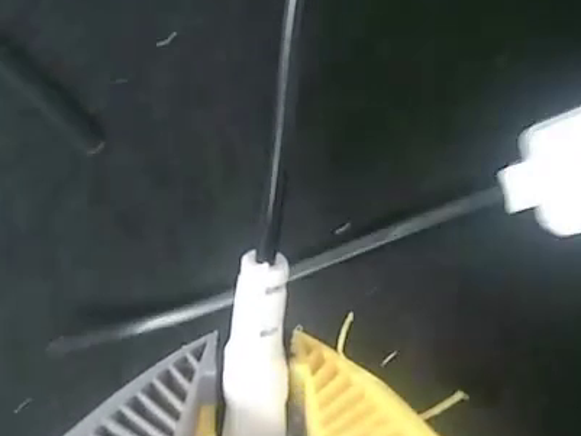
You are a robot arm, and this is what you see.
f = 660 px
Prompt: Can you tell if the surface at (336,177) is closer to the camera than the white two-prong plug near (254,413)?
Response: No.

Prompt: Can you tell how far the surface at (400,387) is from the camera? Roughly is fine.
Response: ~0.19 m.

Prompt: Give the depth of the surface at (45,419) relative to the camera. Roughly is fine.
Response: ~0.20 m.

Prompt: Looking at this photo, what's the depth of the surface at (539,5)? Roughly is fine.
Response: ~0.18 m.

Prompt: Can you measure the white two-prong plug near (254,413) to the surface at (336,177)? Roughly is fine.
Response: ~0.08 m.

